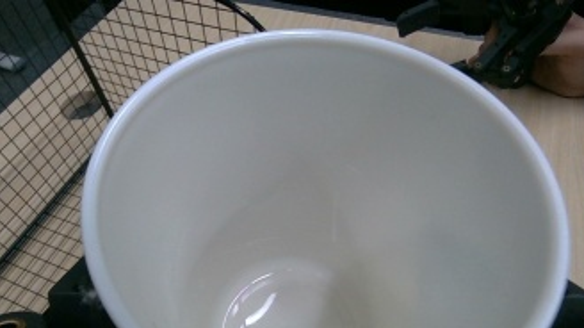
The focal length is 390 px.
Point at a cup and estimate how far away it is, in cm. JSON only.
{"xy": [330, 232], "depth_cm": 10.6}
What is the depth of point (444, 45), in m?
0.46
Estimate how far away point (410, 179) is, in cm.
7.7
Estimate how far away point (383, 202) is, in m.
0.09
